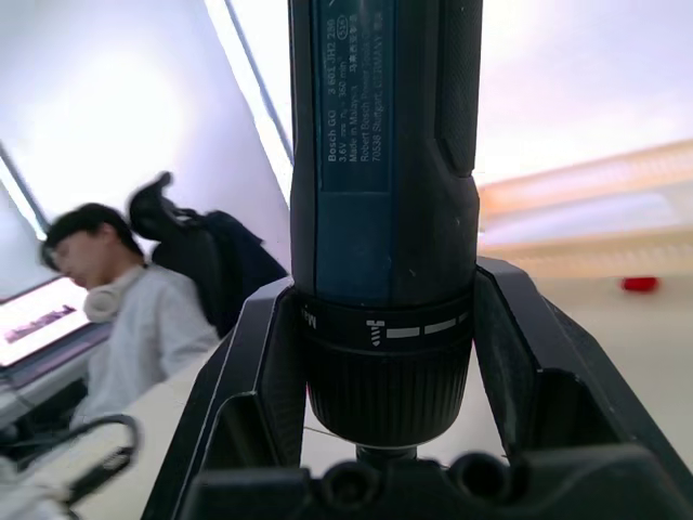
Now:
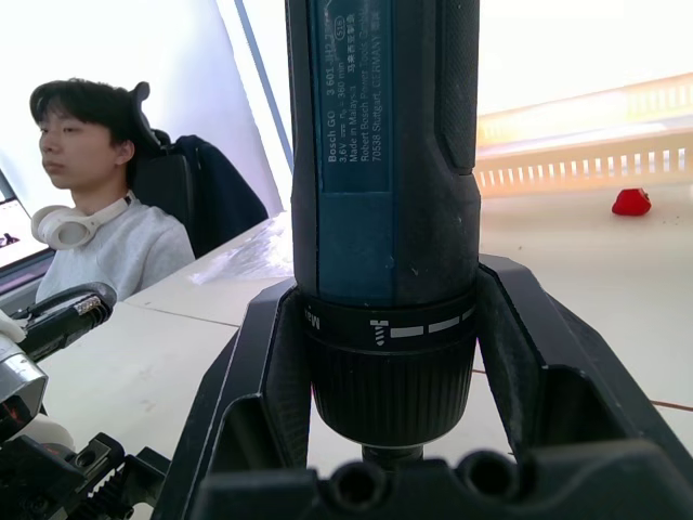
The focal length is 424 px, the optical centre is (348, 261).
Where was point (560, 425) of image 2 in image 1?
on the gripper
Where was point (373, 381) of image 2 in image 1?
on the gripper
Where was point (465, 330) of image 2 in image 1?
on the gripper
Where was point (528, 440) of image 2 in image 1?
on the gripper
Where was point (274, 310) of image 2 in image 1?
on the gripper
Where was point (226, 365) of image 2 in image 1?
on the gripper
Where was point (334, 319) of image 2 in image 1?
on the gripper
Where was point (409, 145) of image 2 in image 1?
on the gripper
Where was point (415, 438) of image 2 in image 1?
on the gripper
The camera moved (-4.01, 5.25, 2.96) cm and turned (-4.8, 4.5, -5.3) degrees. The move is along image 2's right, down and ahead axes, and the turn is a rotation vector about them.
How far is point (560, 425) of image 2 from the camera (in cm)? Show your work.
Same point in image 1: it moves with the camera, so can't triangulate
Depth ≈ 6.2 cm
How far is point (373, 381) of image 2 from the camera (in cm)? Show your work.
Same point in image 1: it moves with the camera, so can't triangulate
Depth ≈ 8.0 cm
